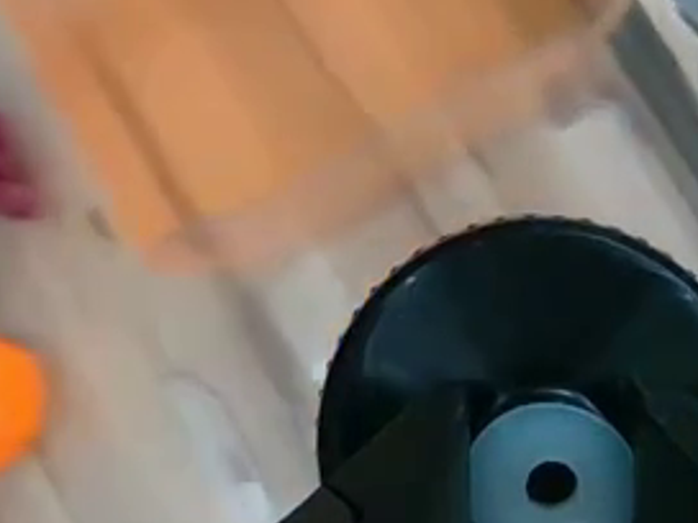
[request] Find the depth of the spot at (196, 167). Use m.
[reply] 0.451 m, roughly.
[request] Which is more close to camera, the spot at (396, 73) or the spot at (381, 311)?
[reply] Should be the spot at (381, 311).
[request] What's the camera's distance to the spot at (511, 319)? Use m.
[reply] Maybe 0.116 m.
